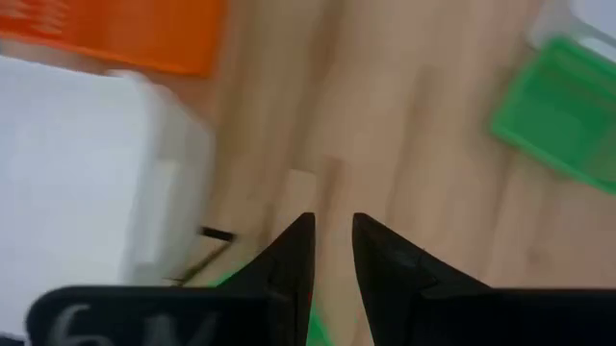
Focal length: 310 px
Operator: Right or left: which direction should I push the green basket at (554, 116) to widen its gap from the photo's centre line?
Robot: Right.
Operator: If the two vertical halves of the frame changed places, would the part of the green basket at (554, 116) be found to the left of the centre line?
Robot: Yes.
Operator: Suppose the photo fades out column by column, beginning on the left. Is the orange basket at (157, 34) gone before the middle of the picture?
Robot: Yes.
